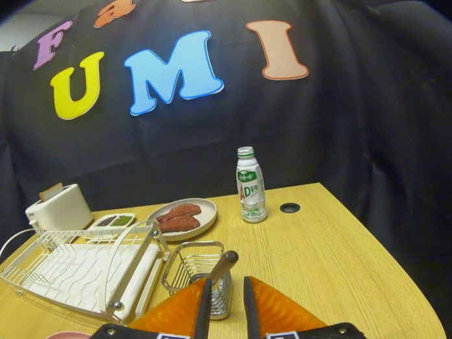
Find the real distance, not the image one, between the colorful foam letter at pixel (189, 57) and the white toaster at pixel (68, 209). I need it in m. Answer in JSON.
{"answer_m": 0.680}
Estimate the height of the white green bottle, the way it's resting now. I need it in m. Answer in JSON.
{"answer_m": 0.193}
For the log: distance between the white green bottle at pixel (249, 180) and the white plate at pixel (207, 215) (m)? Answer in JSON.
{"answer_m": 0.181}
